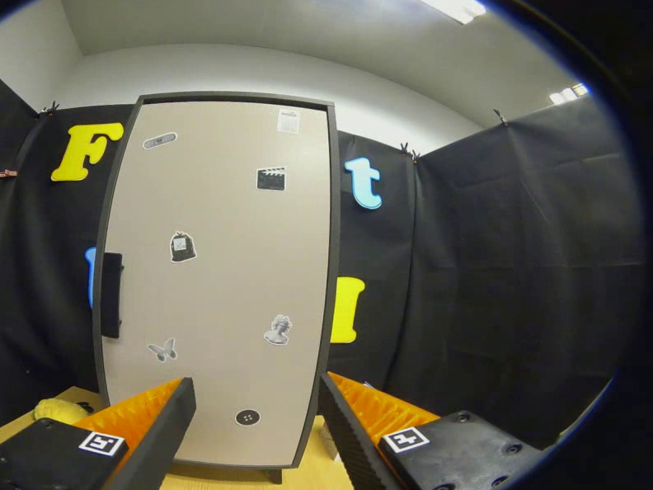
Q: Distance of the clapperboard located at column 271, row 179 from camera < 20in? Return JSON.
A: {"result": true}
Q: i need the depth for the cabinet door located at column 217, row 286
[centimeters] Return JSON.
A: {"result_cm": 32.0}
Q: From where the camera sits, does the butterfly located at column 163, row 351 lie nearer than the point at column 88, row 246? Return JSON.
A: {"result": true}
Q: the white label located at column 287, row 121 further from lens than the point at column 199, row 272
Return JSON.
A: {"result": true}
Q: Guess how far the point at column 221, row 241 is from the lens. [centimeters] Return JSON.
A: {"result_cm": 32.7}
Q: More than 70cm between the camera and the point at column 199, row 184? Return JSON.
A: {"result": false}
